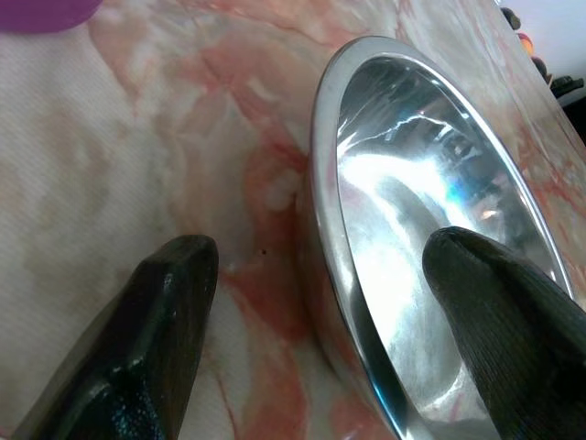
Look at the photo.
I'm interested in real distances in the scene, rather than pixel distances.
Between the spot at pixel (321, 27) and the spot at pixel (340, 214), the distance is 6.4in.
Of the spot at pixel (22, 385) and the spot at pixel (252, 199), the one nearer the lens is the spot at pixel (22, 385).
Seen from the camera, the spot at pixel (340, 214) lies at a depth of 3.5in.
Between the spot at pixel (22, 385) and the spot at pixel (301, 93), the distance is 5.7in.
The distance from the camera to the spot at pixel (321, 27) comes out to 8.2in.
Measured from the camera, the spot at pixel (233, 411) is 3.9in away.
The spot at pixel (458, 327) has a depth from the camera of 3.4in.
The camera sees the spot at pixel (301, 93) at a depth of 6.7in.
